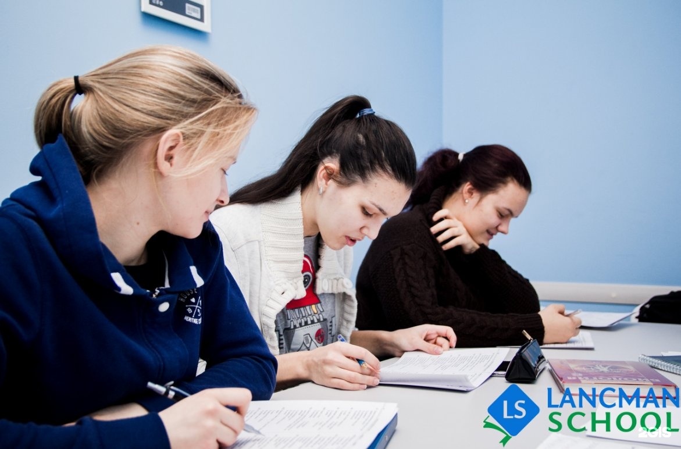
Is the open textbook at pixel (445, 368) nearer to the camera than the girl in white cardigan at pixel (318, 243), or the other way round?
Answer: The open textbook.
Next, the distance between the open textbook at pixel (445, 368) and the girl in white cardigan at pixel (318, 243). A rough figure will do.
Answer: 0.4 m.
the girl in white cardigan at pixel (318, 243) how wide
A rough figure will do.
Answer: 0.4 m.
